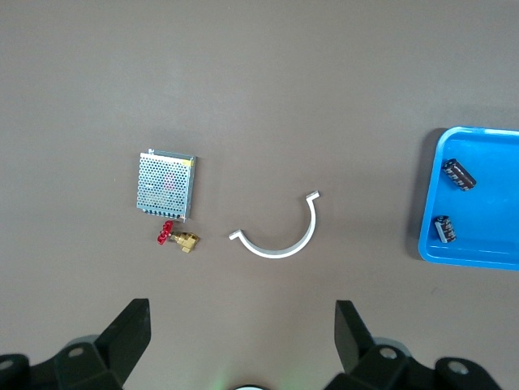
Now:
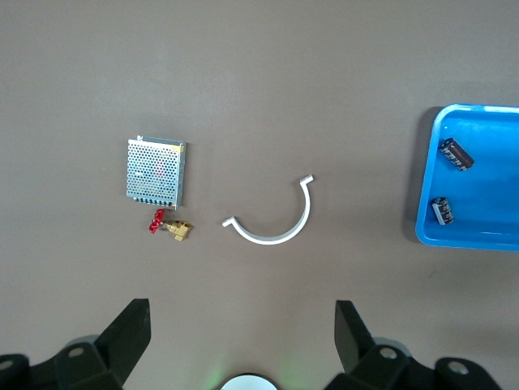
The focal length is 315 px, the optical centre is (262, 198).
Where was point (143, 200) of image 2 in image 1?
[152, 212]
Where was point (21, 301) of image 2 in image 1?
[28, 307]
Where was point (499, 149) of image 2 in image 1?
[500, 170]
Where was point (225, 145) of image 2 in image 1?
[234, 160]
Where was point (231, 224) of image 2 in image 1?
[238, 237]
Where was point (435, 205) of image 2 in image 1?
[437, 223]
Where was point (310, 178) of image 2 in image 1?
[317, 194]
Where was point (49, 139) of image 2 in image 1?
[63, 150]
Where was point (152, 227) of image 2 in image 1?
[160, 239]
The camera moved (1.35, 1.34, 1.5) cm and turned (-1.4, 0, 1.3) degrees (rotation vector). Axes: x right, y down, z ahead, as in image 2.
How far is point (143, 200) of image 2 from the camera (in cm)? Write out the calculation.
In image 1: (152, 212)
Lens distortion: small
With the camera's turn undone = (152, 212) rotated by (1.4, 0, -1.3) degrees = (152, 207)
Parallax in x = 152 − 143 = 9 px, too small to triangulate
Depth ≈ 60.7 cm
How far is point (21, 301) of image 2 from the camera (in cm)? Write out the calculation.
In image 1: (28, 307)
Lens distortion: small
With the camera's turn undone = (28, 307) rotated by (1.4, 0, -1.3) degrees = (32, 304)
Parallax in x = 32 − 21 = 11 px
Pixels from centre = 32 − 262 = -230 px
Depth = (focal length × move right − pixels from centre × move ahead) ÷ parallax = (315 × 1.35 − (-230) × 1.5) ÷ 11 = (425.25 − (-345)) ÷ 11 = 770.25 ÷ 11 = 70.0 cm
